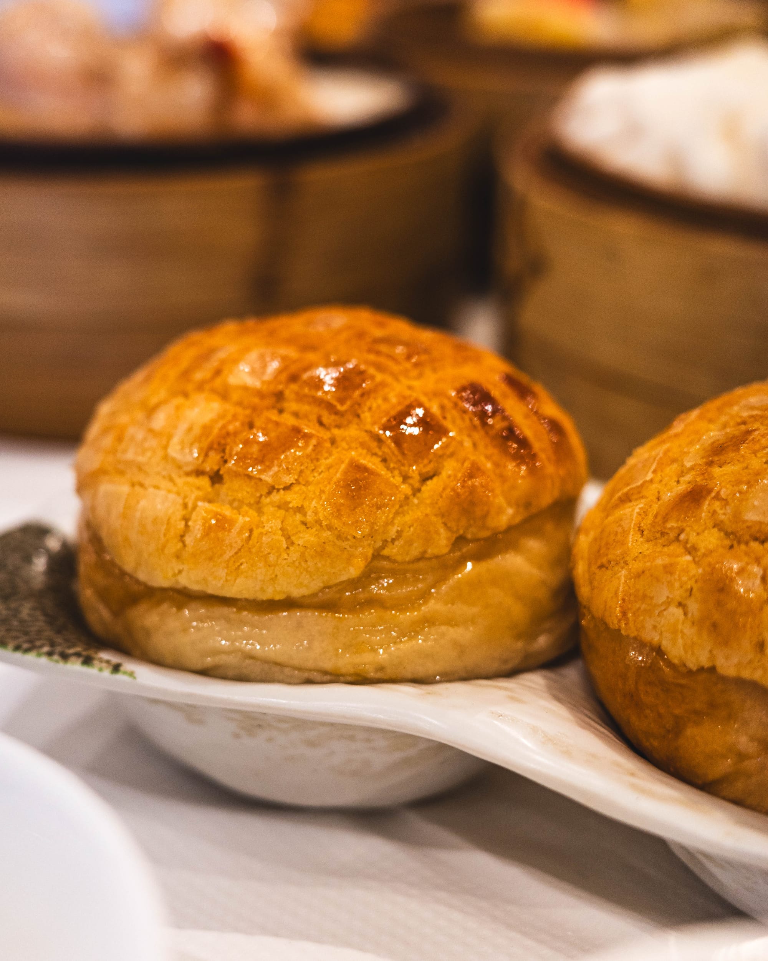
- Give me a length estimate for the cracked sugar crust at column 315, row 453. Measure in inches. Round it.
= 3
